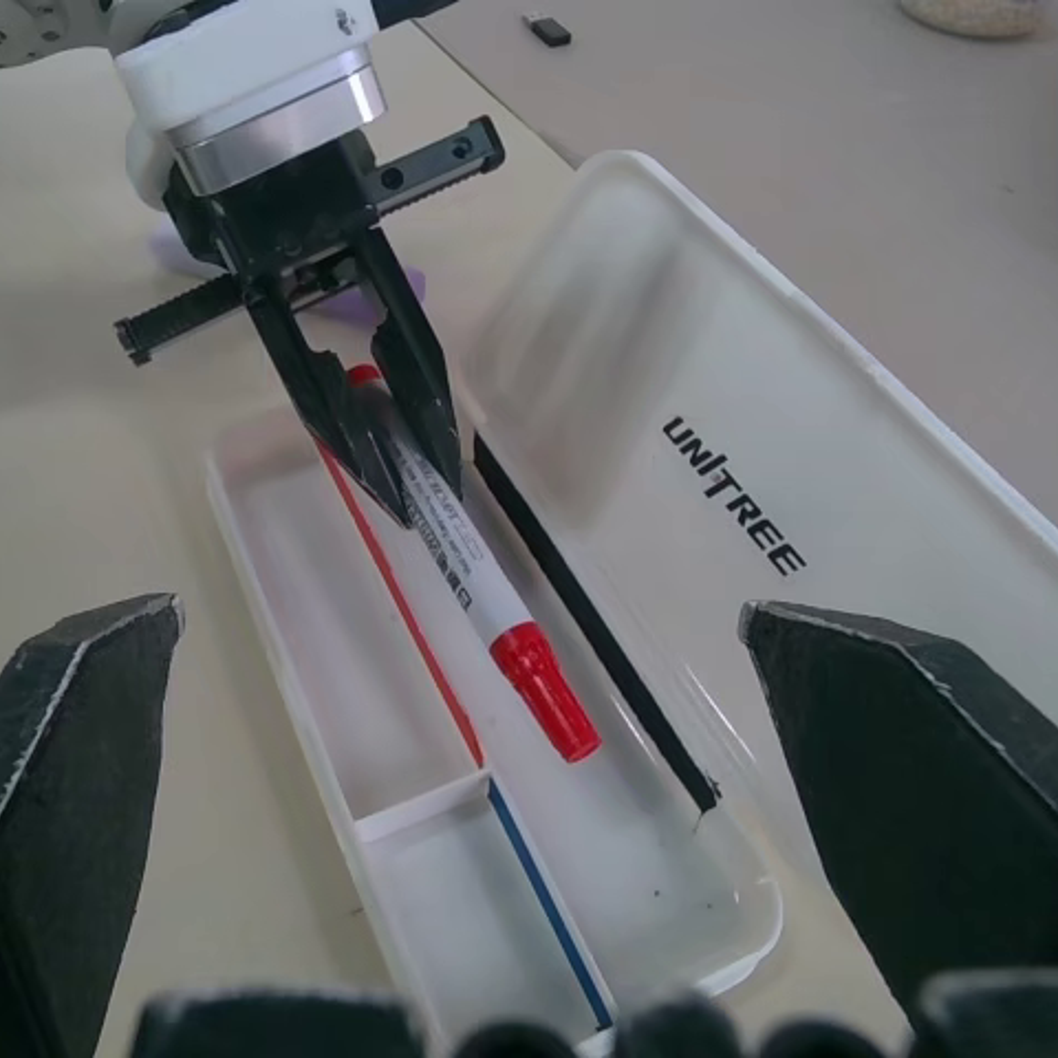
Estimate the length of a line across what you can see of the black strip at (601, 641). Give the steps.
Actual span ~ 12.4 cm
Edges: (474, 449), (712, 807)
Span in pixels = sqrt((712 - 474)**2 + (807 - 449)**2) = 430 px
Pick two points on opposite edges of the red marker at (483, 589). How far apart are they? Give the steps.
Actual span ~ 11.6 cm
Edges: (350, 371), (585, 756)
Span in pixels = sqrt((585 - 350)**2 + (756 - 371)**2) = 451 px
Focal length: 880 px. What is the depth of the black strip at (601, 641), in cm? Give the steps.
Depth = focal length * actual span / span in pixels = 880 * 12.4 / 430 = 25.4 cm
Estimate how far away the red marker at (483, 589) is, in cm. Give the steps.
Depth = focal length * actual span / span in pixels = 880 * 11.6 / 451 = 22.6 cm
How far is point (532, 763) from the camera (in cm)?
22.2
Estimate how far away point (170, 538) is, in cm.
26.8
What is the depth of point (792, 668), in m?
0.093
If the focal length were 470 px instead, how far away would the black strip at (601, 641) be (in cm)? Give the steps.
Depth = focal length * actual span / span in pixels = 470 * 12.4 / 430 = 13.6 cm
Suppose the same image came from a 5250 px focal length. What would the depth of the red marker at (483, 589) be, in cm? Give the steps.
Depth = focal length * actual span / span in pixels = 5250 * 11.6 / 451 = 135.0 cm
